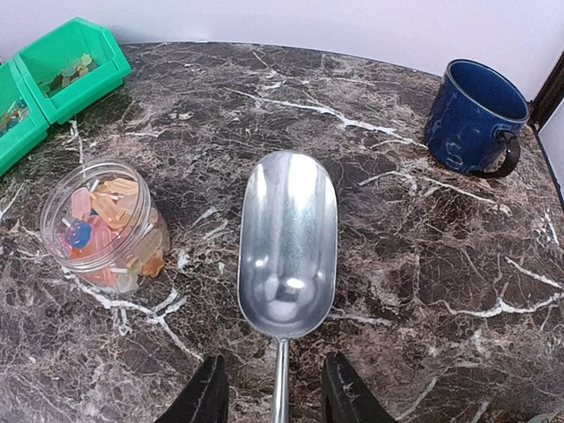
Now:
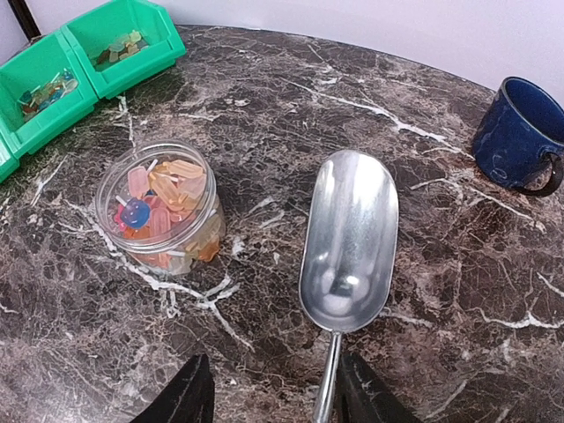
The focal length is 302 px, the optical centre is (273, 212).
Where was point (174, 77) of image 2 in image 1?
[121, 96]
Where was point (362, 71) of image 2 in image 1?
[307, 73]
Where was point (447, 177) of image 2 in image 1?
[398, 169]
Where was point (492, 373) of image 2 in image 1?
[464, 367]
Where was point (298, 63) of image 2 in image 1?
[242, 71]
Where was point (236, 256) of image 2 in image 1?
[182, 269]
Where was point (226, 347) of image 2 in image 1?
[178, 361]
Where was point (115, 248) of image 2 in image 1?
[68, 270]
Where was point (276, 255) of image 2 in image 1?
[221, 264]
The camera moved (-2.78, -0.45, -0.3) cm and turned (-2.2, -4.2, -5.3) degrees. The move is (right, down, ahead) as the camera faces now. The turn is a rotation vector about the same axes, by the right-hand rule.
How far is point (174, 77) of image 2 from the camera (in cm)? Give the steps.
Same point in image 1: (121, 96)
Lens distortion: too large to triangulate
Depth by eye ≈ 34.1 cm
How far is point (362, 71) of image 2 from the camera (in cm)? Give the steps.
Same point in image 1: (307, 73)
Lens distortion: too large to triangulate
Depth by eye ≈ 33.7 cm
